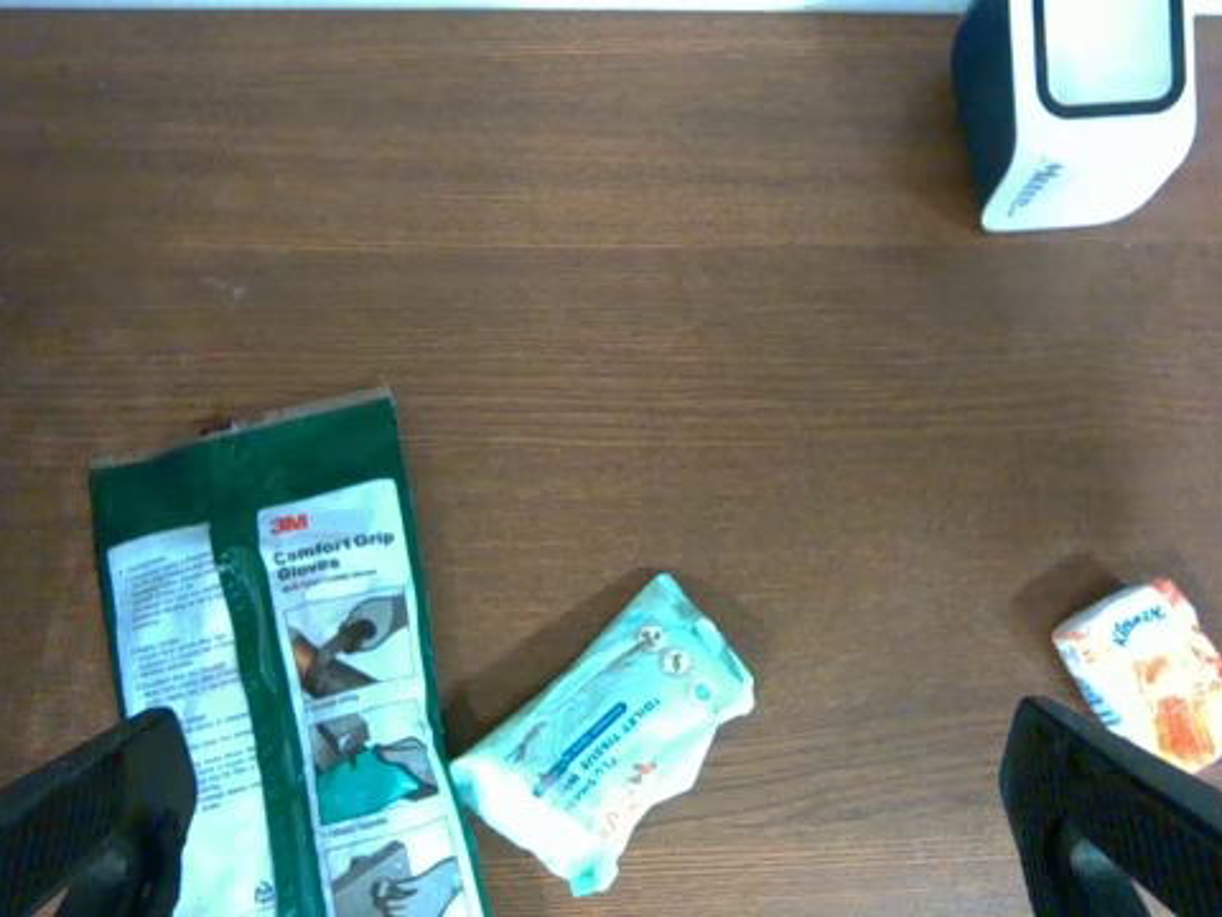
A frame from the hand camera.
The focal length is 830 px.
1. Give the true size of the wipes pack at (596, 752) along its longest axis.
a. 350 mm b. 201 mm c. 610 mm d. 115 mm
d
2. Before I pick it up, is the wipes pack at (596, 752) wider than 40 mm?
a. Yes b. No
a
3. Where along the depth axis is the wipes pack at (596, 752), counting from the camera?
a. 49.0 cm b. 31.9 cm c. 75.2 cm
b
